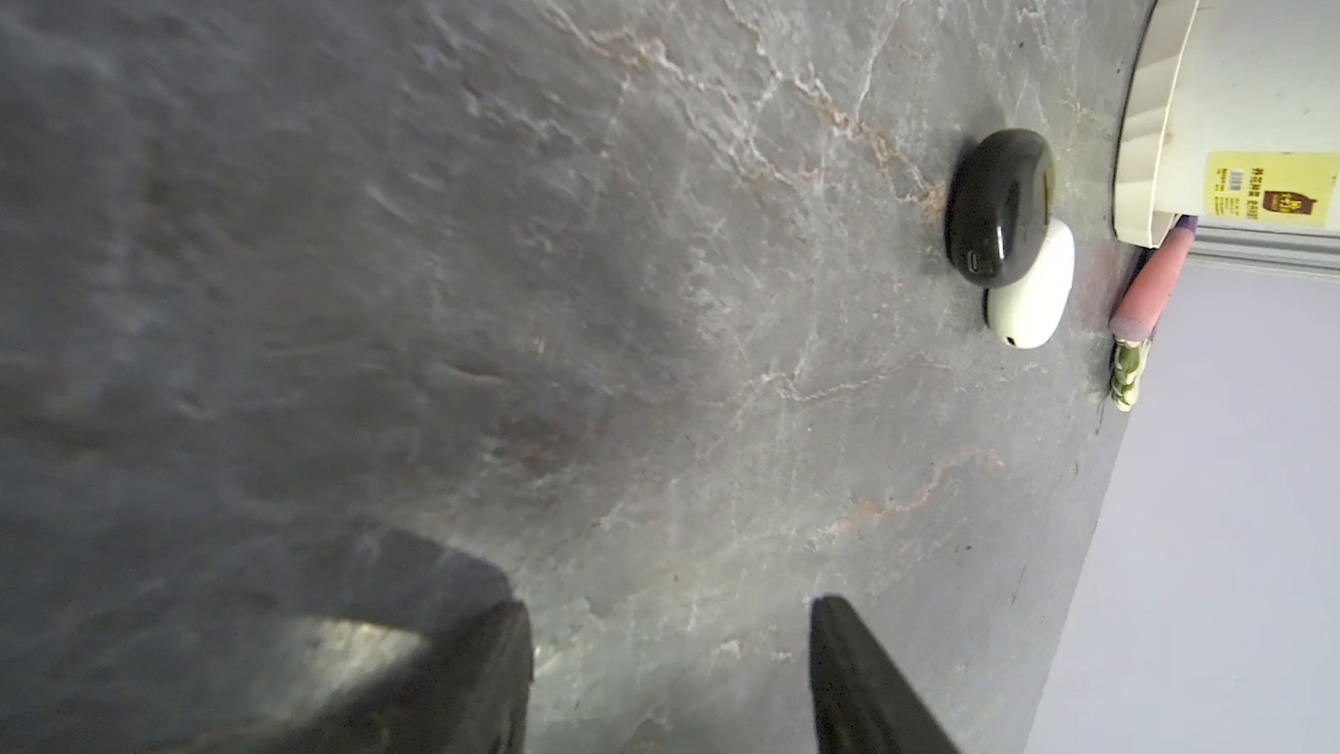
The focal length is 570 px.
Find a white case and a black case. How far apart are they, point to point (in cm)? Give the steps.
White case: at (1032, 296), depth ≈ 21.8 cm
Black case: at (997, 205), depth ≈ 17.6 cm
Gap in the image plane ≈ 4.7 cm
Depth gap = 21.8 − 17.6 = 4.2 cm
Straight-line distance = √(gap in the image plane² + depth gap²) = √(4.7² + 4.2²) = 6.3 cm
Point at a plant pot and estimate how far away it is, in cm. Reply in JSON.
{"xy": [1280, 96], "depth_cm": 29.2}
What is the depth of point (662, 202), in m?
0.102
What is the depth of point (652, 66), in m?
0.095
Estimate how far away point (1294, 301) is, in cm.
67.1
